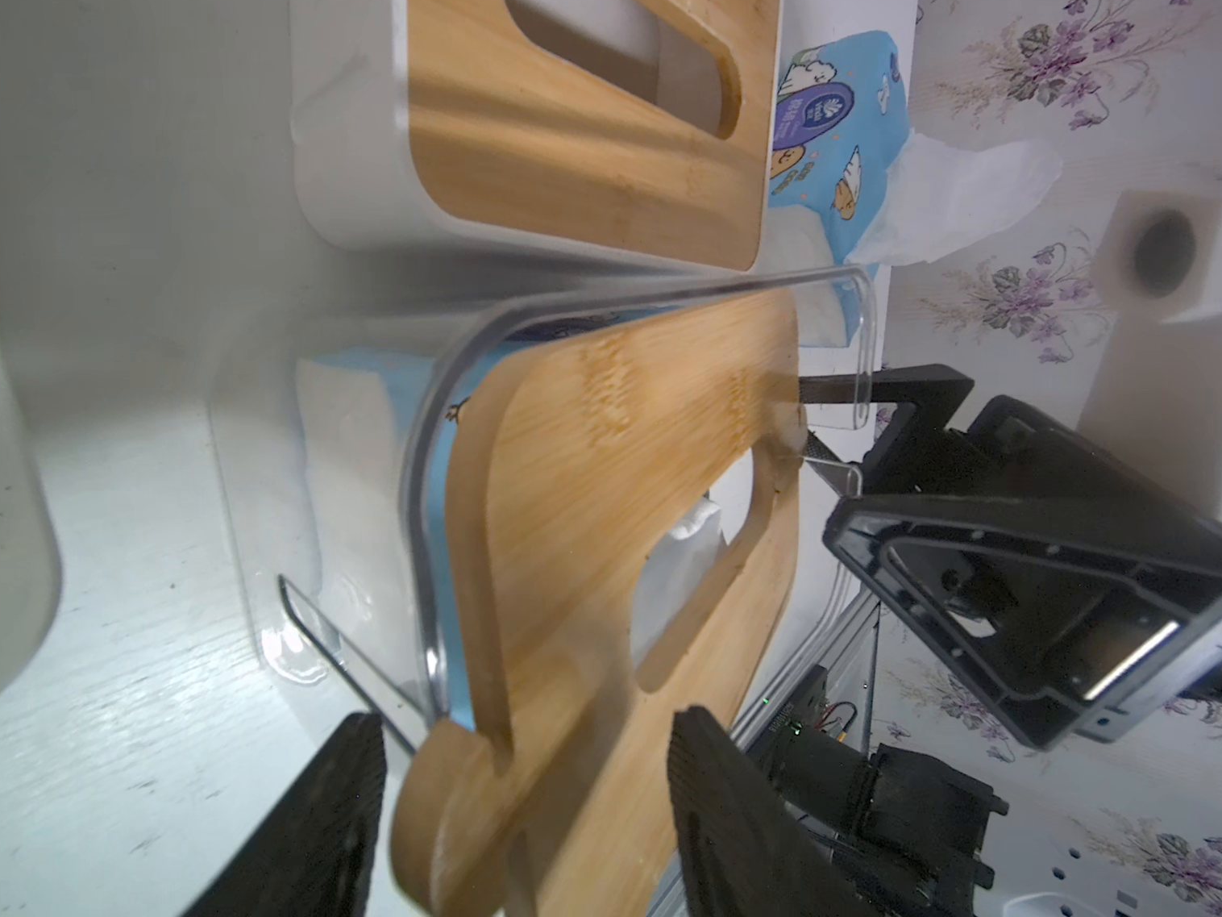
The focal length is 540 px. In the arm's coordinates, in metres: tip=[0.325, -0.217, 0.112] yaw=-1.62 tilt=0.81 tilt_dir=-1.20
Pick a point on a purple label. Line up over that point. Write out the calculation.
Purple label: pixel (808, 112)
Spot straight below the gripper: (533, 733)
Gap right in the picture ≈ 0.273 m
Gap up in the picture ≈ 0.176 m
Picture right, in the arm's axes = (cos(yaw), sin(yaw)) = (cos(-1.62), sin(-1.62)) = (-0.049, -0.999)
Picture up, in the arm's axes = (-sin(yaw), cos(yaw)) = (0.999, -0.049)
Move = gap right × picture right + gap up × picture up = 0.273 × (-0.049, -0.999) + 0.176 × (0.999, -0.049) = (0.162, -0.281) m
Target = tip + move = (0.325, -0.217) + (0.162, -0.281) = (0.487, -0.498) m
Distance to move = √(0.162² + (-0.281)²) = 0.324 m
Lined up to begin with (within 0.02 m)? 0.324 ≥ 0.02, so no
